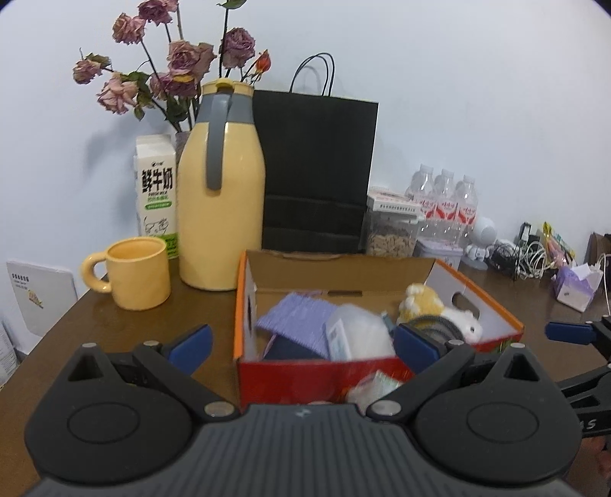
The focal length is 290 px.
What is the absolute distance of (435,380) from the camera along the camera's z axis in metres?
0.07

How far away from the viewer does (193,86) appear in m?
0.38

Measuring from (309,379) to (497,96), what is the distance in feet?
2.65

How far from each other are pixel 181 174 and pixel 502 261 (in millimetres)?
778

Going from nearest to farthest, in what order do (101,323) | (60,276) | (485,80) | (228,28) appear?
1. (101,323)
2. (228,28)
3. (485,80)
4. (60,276)

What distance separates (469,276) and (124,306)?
693 millimetres

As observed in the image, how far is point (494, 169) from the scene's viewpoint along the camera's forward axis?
0.62 meters

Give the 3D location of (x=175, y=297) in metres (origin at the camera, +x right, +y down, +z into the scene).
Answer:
(-0.190, 0.062, 0.391)

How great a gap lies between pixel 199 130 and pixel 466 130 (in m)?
0.62

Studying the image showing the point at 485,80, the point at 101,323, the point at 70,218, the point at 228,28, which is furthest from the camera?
the point at 70,218

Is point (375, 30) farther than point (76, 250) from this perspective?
No

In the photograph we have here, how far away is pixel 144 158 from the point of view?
41.4 cm

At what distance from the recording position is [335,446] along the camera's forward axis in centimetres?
4.8

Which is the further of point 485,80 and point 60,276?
point 60,276

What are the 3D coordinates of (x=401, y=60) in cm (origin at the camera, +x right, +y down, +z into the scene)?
(22.8, -45.1, 52.1)

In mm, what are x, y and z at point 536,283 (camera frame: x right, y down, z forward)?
(643, 76, 591)

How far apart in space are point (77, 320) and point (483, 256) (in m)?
0.88

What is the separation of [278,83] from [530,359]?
25.02 inches

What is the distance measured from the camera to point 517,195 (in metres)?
0.65

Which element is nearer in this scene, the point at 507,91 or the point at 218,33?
the point at 218,33

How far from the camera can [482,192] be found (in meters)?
0.65

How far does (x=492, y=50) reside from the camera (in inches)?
19.29

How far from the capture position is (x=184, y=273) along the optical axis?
0.42 metres
